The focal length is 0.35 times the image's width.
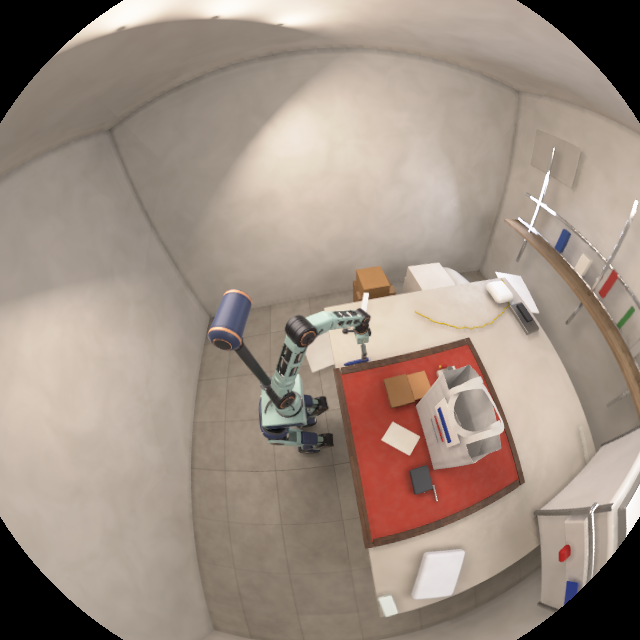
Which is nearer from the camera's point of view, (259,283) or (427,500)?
(427,500)

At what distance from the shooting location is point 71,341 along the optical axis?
77.4cm

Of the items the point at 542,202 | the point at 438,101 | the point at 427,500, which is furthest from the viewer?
the point at 542,202

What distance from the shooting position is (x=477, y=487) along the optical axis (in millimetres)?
755

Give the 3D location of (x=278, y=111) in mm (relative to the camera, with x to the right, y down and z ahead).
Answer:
(-322, -1616, 1206)

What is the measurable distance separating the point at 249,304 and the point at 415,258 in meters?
2.379

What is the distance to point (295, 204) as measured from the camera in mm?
1891

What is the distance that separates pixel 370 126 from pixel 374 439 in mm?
2263

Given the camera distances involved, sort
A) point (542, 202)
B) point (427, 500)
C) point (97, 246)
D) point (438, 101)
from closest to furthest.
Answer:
point (427, 500) < point (97, 246) < point (438, 101) < point (542, 202)

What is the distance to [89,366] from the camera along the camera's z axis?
2.934ft

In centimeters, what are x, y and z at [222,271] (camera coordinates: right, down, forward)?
(-109.2, -54.3, 233.7)

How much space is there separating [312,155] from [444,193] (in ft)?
4.648

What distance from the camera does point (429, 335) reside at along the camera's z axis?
1.413 metres

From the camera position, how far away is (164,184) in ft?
4.757

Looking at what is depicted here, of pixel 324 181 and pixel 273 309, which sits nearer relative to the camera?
pixel 324 181

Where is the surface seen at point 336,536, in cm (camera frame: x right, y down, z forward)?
(13.0, 170.4, 119.9)

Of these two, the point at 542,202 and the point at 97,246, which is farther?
the point at 542,202

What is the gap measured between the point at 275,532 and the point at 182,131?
3365 mm

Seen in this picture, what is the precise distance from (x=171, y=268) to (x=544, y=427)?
3556 mm

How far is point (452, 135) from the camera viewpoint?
1.372 metres

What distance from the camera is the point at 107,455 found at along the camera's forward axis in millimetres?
808

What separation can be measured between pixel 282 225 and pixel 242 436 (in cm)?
204.3

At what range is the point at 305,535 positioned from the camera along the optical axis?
1224 mm
